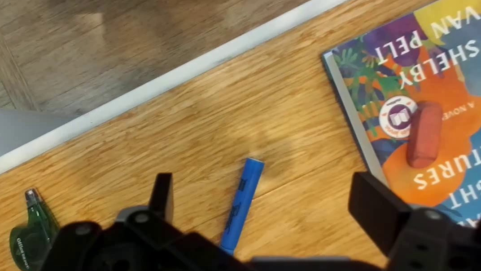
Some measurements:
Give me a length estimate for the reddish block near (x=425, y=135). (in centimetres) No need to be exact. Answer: 6 cm, roughly.
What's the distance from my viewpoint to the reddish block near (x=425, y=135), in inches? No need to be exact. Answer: Roughly 11 in.
